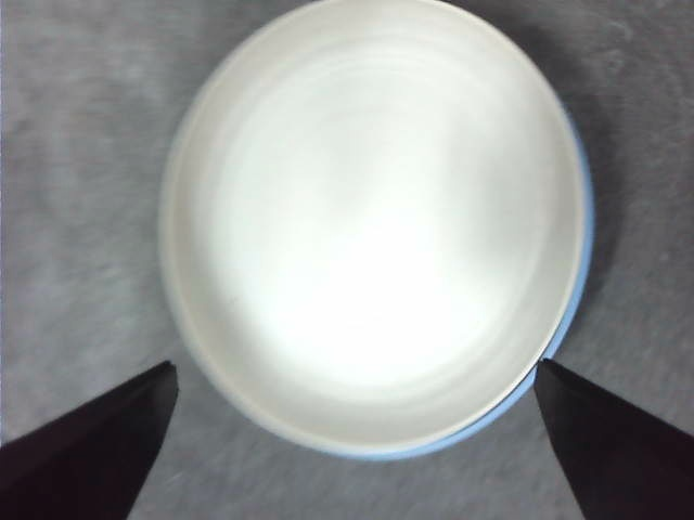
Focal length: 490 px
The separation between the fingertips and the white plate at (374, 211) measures 136 millimeters.
